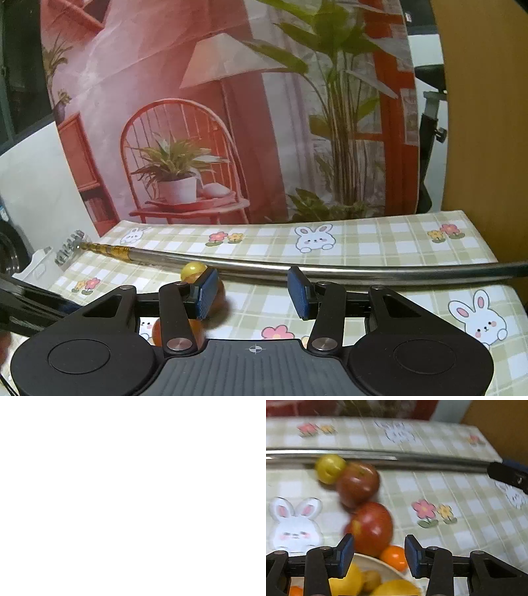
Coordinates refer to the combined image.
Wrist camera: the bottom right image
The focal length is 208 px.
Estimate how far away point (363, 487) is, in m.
0.28
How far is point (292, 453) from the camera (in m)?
0.32
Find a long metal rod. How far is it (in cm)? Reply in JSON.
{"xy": [409, 459], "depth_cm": 37.8}
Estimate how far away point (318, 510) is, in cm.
29.1
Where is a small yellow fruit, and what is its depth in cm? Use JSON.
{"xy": [330, 469], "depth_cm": 29.8}
